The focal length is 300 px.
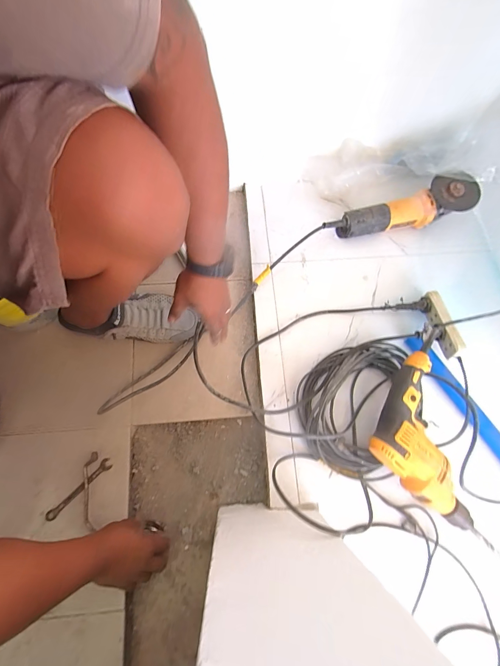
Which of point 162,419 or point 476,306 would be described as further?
point 476,306

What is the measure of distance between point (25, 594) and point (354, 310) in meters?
0.65

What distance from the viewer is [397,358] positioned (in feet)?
1.92

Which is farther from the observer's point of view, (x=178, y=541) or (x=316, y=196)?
(x=316, y=196)

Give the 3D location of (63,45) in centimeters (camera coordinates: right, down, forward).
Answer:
(-11.3, -17.4, 18.2)

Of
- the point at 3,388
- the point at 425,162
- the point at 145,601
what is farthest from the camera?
the point at 425,162

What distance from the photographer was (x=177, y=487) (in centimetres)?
59.4

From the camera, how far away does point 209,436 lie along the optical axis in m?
0.61

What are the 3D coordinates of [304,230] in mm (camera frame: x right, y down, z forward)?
(124, -235, 691)

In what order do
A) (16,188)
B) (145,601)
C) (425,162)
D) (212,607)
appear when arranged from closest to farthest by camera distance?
1. (16,188)
2. (212,607)
3. (145,601)
4. (425,162)

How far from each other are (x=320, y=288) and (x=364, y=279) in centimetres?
10.5

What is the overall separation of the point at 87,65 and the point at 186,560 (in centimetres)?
70.3

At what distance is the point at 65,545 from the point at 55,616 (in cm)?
25.6

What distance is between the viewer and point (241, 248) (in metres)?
0.70

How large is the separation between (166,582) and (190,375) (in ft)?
1.24

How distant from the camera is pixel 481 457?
56.2 centimetres

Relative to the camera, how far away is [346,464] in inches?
21.13

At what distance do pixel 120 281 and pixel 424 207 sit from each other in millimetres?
657

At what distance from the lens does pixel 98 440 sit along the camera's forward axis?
1.905ft

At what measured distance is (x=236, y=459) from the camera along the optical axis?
0.60m

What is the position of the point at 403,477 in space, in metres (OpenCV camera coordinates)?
(0.254, 0.241, 0.499)

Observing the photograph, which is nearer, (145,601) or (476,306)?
(145,601)

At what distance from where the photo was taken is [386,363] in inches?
23.25
